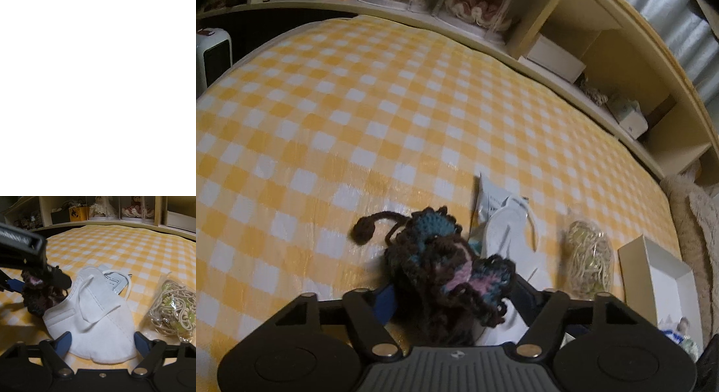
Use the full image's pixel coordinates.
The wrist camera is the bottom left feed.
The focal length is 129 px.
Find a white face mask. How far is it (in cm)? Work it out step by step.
Location: (97, 317)
Edges: (67, 296), (135, 355)
Size in the image = √((135 − 67)² + (355 − 296)²) = 90 px
Actual size ≈ 10.4 cm
Depth = focal length × actual size ÷ size in the image = 129 × 10.4 ÷ 90 = 14.9 cm
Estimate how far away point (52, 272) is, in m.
0.107
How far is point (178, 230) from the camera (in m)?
0.414
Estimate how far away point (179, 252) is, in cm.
29.9
